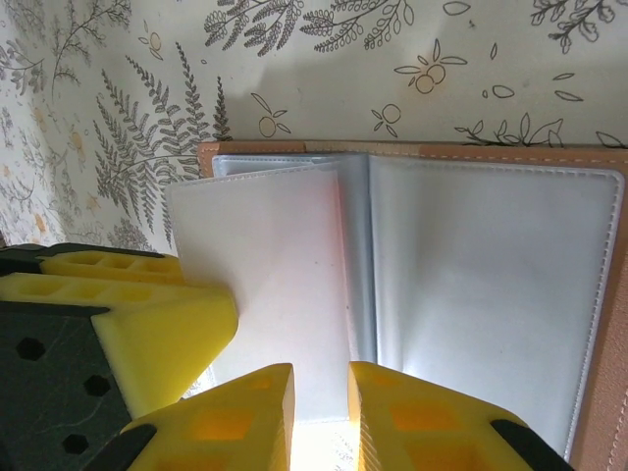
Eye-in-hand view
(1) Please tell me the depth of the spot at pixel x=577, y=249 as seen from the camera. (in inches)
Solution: Approximately 3.4 in.
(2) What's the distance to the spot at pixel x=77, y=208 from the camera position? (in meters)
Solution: Approximately 0.298 m.
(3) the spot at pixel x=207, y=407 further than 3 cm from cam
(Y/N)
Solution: Y
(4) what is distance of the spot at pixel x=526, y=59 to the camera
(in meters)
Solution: Somewhere near 0.088 m.
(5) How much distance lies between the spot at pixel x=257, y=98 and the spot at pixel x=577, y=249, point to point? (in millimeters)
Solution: Best guess: 114 mm.
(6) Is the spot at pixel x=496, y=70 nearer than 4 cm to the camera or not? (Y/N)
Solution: N
